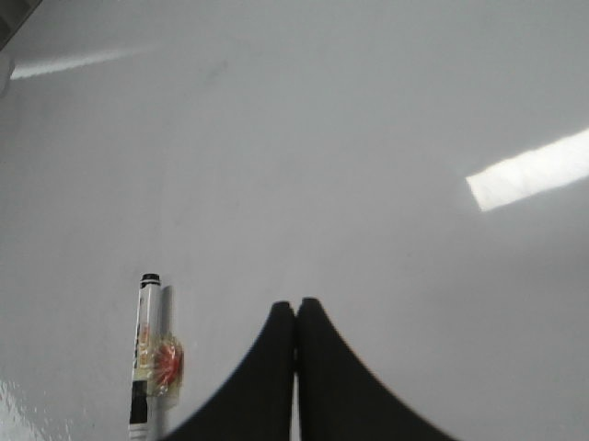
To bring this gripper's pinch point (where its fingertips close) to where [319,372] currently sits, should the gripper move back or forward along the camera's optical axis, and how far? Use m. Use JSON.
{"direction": "back", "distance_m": 0.038}

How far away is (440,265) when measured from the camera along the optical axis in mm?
249

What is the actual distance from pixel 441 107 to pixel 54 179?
19.25 inches

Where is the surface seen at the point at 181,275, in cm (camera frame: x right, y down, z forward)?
(-9.7, 5.4, 37.6)

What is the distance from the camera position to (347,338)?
27.0 centimetres

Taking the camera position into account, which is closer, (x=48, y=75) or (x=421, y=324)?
(x=421, y=324)

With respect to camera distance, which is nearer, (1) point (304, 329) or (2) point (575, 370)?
(1) point (304, 329)

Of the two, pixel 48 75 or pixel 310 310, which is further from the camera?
pixel 48 75

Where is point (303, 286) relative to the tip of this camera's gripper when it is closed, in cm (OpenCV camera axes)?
(0.3, 1.8, 18.2)

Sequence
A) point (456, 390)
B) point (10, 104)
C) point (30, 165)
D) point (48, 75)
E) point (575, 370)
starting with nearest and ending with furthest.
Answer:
point (575, 370), point (456, 390), point (30, 165), point (48, 75), point (10, 104)

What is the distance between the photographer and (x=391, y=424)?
6.4cm

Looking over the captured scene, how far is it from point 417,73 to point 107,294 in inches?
13.35

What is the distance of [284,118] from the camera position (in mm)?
353

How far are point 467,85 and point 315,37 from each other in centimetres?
14.0

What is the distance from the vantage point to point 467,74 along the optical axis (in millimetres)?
273

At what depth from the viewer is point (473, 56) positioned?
0.274 m

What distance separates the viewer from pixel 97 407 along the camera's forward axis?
1.284ft

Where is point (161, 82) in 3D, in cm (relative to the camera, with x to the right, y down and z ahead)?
(-14.4, -13.6, 47.6)

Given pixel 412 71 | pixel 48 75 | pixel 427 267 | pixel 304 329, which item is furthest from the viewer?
pixel 48 75

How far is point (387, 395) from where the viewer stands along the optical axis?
71mm

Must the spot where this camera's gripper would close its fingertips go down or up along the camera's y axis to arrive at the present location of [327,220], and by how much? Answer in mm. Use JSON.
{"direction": "up", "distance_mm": 25}

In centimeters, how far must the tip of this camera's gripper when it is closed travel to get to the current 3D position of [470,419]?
14.7

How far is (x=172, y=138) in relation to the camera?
0.436 metres

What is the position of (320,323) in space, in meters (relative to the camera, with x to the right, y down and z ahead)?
(0.005, 0.025, 0.100)

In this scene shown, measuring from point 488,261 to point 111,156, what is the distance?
40.9cm

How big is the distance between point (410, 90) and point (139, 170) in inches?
11.30

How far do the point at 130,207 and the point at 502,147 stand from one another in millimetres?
344
